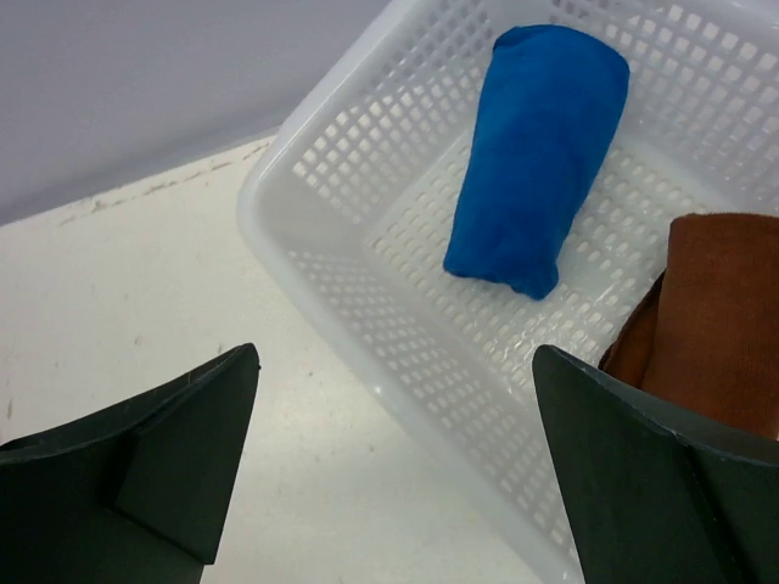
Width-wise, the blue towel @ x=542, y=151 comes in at 0.08 m.
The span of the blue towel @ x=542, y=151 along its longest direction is 0.15 m.
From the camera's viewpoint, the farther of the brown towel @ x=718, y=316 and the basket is the basket.
